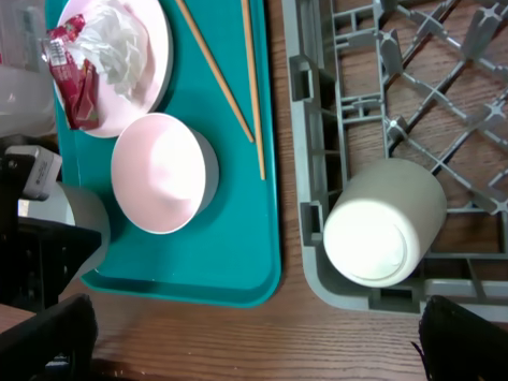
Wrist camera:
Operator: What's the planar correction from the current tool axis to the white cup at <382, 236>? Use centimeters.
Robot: right 7.0, down 3.6
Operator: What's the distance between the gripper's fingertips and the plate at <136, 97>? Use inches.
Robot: 14.2
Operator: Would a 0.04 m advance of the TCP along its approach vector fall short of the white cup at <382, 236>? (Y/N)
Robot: Y
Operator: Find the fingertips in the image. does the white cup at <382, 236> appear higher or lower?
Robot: higher
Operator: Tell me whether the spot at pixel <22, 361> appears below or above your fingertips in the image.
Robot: below
